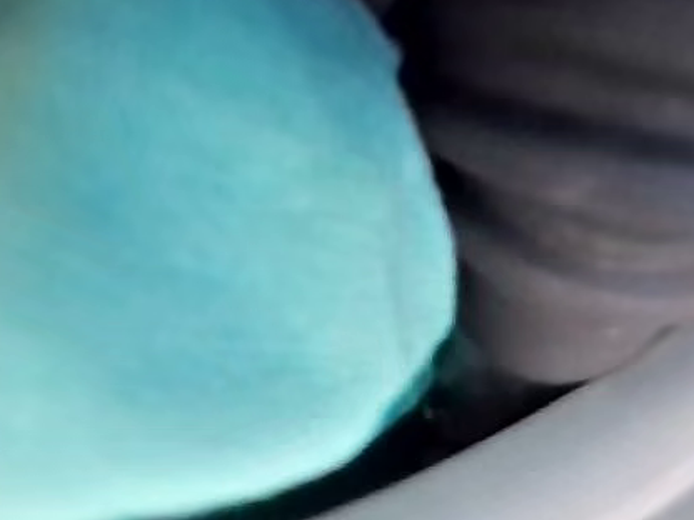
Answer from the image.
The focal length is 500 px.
Input: Which is nearest the camera out of the surface at column 584, row 480 and the soft teal garment located at column 87, row 252? Return JSON.
Output: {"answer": "soft teal garment located at column 87, row 252"}
Input: Camera-to-surface at column 688, row 280 range? (Unit: cm) Return JSON.
Output: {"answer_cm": 6.7}
Input: Kindly provide the distance between the surface at column 539, row 442 and the soft teal garment located at column 87, row 252. (Unit: cm) Return JSON.
Output: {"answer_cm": 8.3}
Input: Determine whether the surface at column 583, row 202 is positioned farther from the camera than the surface at column 539, row 442. Return JSON.
Output: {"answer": false}
Input: The surface at column 72, row 390 — depth? (Unit: cm) Return JSON.
Output: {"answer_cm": 5.0}
Input: What is the distance between the camera and the surface at column 628, row 90? (Unit: cm) Return JSON.
Output: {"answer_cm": 5.0}
Input: Does the surface at column 507, row 154 lie beyond 11cm of the camera? Return JSON.
Output: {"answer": false}
